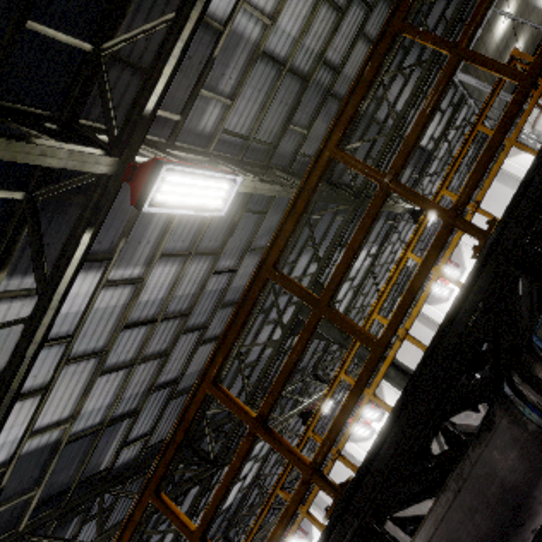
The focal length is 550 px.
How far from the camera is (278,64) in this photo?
29.5ft

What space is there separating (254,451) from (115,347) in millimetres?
12714

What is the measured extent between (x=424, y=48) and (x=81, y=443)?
11.8 m

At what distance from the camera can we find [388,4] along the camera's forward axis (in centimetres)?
1079

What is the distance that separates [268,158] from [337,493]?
24.8 feet

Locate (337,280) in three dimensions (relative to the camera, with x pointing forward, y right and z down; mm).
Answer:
(3861, 479, 40)

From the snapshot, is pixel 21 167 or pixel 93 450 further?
pixel 93 450

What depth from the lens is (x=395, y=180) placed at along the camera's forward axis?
11.8ft

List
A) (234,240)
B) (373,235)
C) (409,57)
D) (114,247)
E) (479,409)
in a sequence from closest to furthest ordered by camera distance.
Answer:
1. (479,409)
2. (114,247)
3. (234,240)
4. (409,57)
5. (373,235)

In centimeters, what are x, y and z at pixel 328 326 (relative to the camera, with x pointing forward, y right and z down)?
(1309, 141, 119)

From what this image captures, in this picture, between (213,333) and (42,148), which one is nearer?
(42,148)

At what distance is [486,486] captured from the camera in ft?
9.54

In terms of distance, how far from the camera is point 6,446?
9.63 m

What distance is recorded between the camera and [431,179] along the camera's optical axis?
21.0 m

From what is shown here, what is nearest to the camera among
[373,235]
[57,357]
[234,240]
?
[57,357]

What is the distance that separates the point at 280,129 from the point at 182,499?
12.3m

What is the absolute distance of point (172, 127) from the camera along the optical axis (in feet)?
26.5

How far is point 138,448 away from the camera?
1354cm

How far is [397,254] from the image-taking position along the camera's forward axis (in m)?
23.4

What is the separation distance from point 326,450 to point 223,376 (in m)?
10.9

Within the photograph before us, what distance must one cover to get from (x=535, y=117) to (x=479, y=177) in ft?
23.4

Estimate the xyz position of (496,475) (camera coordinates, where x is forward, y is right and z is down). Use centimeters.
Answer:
(287, 115, 101)
